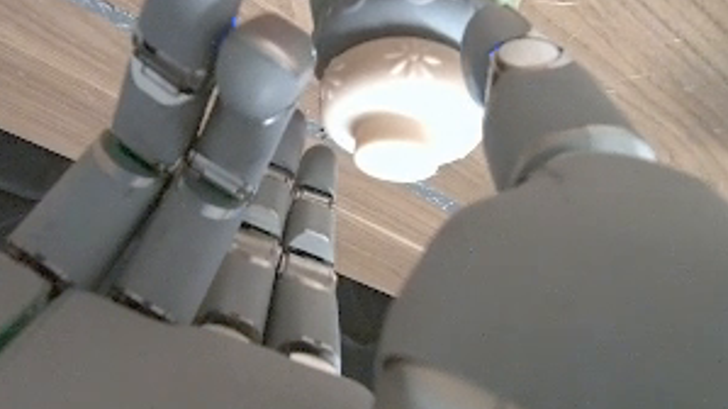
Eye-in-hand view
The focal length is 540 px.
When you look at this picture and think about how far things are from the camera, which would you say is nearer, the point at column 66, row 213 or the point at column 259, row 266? the point at column 66, row 213
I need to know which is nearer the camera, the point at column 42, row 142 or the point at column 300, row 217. the point at column 300, row 217
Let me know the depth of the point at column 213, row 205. 10.1 cm
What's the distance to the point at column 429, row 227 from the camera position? 51.9 cm
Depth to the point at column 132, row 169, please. 9.6 cm
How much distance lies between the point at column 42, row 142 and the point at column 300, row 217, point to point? 43.7 cm
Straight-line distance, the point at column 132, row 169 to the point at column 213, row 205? 1.6 cm
